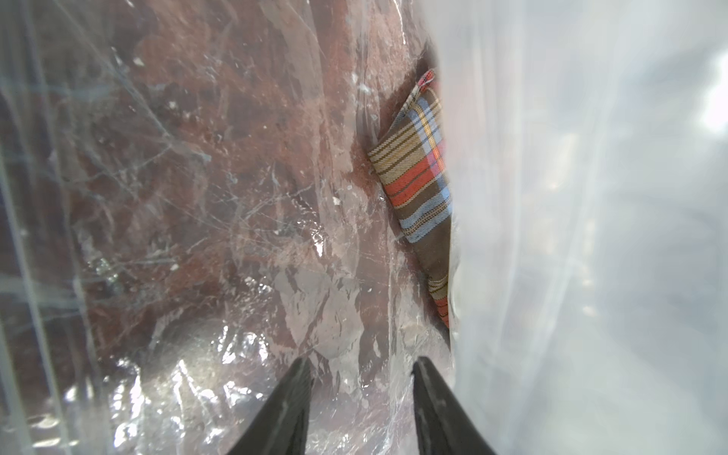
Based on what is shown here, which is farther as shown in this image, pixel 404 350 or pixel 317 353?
pixel 404 350

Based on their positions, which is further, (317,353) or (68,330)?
(317,353)

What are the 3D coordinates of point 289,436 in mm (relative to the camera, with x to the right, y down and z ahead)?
(-20, 55, 71)

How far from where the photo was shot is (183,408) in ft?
0.366

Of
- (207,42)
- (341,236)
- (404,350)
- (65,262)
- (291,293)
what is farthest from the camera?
(404,350)

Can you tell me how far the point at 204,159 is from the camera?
11.1 centimetres

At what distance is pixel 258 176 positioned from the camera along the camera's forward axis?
0.415ft

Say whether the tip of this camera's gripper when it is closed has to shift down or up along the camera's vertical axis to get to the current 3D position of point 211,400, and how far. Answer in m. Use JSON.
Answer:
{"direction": "down", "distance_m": 0.026}

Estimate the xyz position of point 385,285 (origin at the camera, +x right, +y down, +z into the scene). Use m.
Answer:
(0.017, 0.042, 0.191)

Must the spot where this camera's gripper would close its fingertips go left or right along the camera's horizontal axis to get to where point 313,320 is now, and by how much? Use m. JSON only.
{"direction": "left", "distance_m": 0.029}

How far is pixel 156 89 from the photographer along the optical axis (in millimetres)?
99

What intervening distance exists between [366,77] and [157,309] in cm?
16.2

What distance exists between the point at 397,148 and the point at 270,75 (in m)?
0.086

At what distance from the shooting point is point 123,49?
0.303 ft

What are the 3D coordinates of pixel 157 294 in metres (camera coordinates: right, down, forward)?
(-0.083, 0.026, 0.103)

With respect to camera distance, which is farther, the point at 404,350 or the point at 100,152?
the point at 404,350

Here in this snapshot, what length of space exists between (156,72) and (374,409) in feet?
0.737

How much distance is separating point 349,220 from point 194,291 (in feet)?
0.293

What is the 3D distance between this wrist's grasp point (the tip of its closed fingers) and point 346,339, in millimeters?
78

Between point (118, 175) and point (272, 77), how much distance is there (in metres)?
0.076

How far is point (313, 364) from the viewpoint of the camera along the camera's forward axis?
0.154m

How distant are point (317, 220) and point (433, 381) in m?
0.098

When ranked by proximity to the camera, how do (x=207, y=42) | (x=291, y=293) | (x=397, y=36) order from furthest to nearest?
(x=397, y=36), (x=291, y=293), (x=207, y=42)

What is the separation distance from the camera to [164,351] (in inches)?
4.18

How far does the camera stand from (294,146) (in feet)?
0.451

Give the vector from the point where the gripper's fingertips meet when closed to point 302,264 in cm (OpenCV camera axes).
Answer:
(-3.4, -3.0, 5.0)

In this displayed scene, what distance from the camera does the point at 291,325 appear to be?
0.143m
